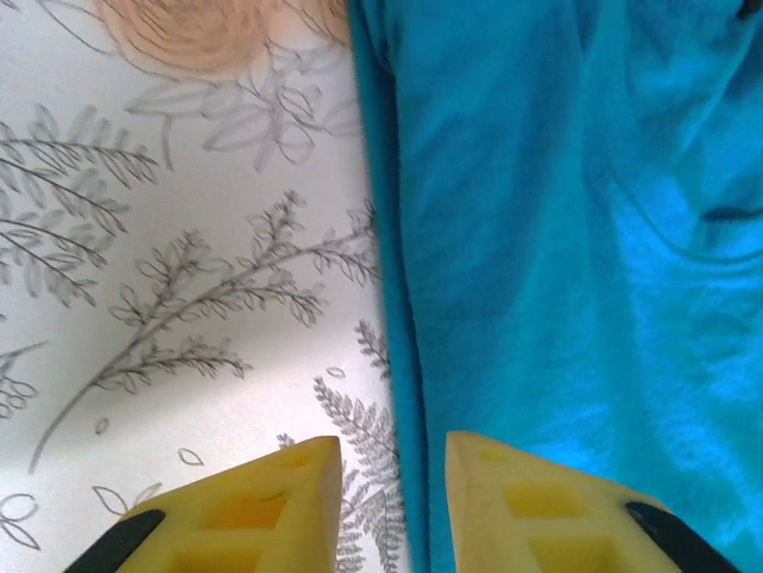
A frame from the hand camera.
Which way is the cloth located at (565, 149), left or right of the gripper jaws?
Right
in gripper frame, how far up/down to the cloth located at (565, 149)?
Up 1.9 inches
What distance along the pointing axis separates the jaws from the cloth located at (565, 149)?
About 2.6 inches
